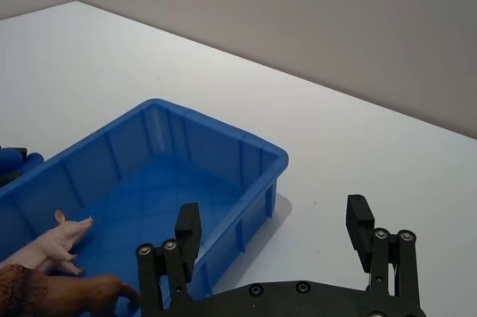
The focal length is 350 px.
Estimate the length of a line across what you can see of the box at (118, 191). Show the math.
Actual span ≈ 22.6 cm
Edge pixels: (14, 180), (274, 209)
Span in the image = √((274 − 14)² + (209 − 180)²) = 262 px
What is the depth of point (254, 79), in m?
0.574
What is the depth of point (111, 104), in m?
0.511
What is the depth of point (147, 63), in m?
0.614
